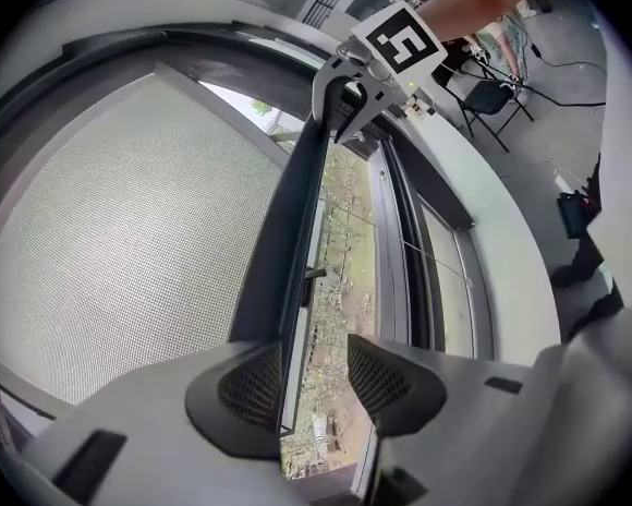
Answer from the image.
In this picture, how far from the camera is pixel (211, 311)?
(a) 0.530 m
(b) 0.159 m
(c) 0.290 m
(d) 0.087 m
c
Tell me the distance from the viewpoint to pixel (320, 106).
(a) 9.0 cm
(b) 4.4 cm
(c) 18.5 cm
c
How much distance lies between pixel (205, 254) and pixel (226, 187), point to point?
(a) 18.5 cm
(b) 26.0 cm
a
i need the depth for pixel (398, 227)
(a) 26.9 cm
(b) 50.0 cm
a
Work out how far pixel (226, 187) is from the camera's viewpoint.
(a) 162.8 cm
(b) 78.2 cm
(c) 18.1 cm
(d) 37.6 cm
d
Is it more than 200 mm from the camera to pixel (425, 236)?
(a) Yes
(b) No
a
